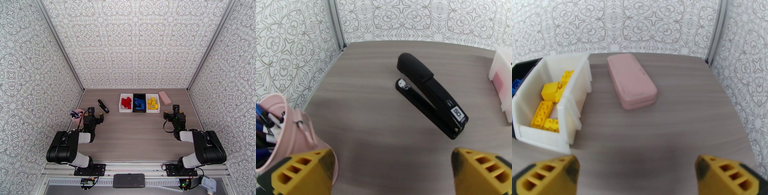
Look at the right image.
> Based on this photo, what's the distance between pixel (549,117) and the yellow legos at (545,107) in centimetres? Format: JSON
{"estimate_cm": 2.1}
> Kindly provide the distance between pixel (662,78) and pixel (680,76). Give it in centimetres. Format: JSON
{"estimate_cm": 5.2}
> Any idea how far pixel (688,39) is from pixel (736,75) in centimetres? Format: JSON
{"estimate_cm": 20.6}
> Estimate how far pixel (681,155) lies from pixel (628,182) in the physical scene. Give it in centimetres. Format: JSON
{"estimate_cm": 8.9}
